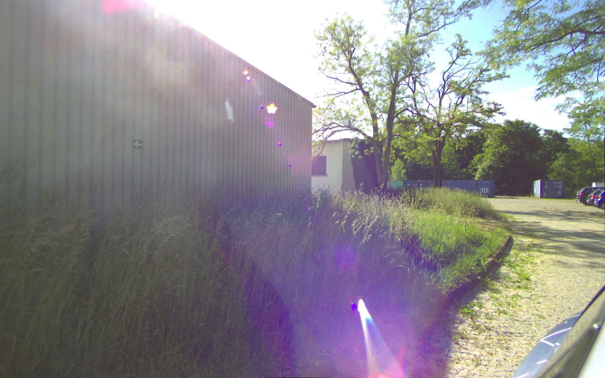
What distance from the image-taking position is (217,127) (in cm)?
799

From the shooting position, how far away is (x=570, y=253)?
748cm

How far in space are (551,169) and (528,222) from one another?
61519 mm

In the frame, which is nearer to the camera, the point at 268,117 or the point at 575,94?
the point at 268,117

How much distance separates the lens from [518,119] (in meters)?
57.9

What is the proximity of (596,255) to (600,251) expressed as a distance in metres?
0.68

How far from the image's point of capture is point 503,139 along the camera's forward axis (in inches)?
2274

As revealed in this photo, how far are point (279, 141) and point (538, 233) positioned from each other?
9.53m

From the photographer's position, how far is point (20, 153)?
4733mm

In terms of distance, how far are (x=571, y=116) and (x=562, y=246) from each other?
59.0 metres

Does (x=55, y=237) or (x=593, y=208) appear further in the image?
(x=593, y=208)

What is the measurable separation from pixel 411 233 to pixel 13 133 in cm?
685

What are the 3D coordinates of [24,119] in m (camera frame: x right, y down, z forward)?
(-4.16, -0.96, 4.76)

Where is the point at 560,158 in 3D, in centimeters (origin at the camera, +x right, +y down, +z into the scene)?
(5337, -520, 6374)

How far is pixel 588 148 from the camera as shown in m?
51.1

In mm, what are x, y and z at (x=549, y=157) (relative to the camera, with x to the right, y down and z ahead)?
(59298, -6468, 73850)

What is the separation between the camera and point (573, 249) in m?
7.96

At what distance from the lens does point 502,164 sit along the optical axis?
57.2 metres

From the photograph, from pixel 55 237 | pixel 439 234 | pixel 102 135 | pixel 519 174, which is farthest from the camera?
pixel 519 174

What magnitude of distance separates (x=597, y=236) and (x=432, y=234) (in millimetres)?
8200

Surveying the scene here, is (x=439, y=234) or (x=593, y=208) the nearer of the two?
(x=439, y=234)

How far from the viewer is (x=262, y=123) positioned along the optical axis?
948 centimetres

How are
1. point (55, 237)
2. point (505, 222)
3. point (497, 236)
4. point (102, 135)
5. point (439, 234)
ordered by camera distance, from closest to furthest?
point (55, 237), point (102, 135), point (439, 234), point (497, 236), point (505, 222)
